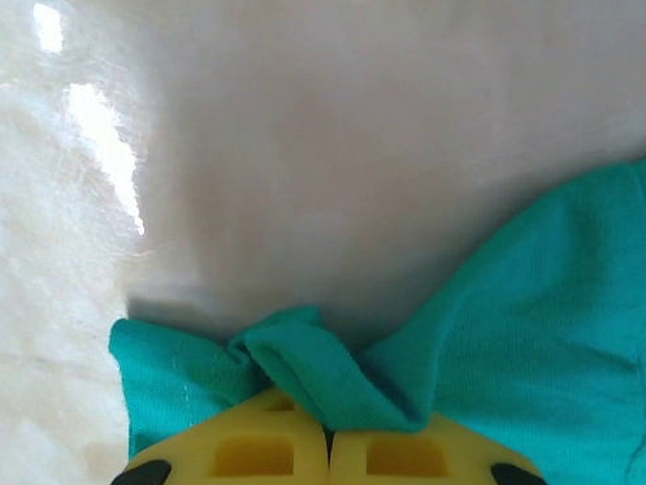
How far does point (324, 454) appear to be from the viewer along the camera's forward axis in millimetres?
67

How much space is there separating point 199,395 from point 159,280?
21 mm

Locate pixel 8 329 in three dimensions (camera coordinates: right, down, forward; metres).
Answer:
(-0.052, 0.014, 0.085)

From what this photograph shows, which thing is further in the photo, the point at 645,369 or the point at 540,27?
the point at 645,369

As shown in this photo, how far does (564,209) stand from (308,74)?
0.044m

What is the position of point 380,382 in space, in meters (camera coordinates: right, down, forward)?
(0.009, 0.022, 0.083)

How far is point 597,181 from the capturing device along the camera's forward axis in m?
0.076

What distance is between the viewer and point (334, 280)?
83mm

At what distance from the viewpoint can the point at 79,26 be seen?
62mm

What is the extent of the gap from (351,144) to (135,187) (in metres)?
0.031

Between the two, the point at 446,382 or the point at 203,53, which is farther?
the point at 446,382

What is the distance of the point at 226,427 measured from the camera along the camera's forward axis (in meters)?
0.074

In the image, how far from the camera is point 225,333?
0.286ft

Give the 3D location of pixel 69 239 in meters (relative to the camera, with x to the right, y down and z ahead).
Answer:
(-0.038, 0.000, 0.077)

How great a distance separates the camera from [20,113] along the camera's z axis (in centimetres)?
6.7

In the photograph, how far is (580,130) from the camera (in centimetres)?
7.2

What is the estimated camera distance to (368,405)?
7.4 centimetres

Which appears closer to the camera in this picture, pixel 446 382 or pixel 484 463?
pixel 484 463

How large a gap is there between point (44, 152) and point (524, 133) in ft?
0.221
